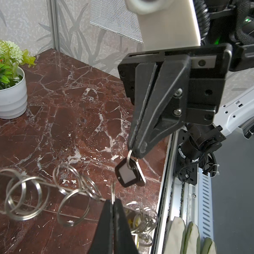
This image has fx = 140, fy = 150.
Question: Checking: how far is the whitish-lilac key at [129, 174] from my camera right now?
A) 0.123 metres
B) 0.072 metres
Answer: A

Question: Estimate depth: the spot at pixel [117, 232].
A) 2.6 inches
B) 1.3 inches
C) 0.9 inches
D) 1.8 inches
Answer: A

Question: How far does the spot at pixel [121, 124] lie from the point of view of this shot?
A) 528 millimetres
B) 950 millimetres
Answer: A

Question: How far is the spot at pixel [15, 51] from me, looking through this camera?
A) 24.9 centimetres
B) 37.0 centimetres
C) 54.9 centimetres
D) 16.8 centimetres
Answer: B

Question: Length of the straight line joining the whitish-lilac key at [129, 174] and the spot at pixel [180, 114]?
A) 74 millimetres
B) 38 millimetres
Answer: A

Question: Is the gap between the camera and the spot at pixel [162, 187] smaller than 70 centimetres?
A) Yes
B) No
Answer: A

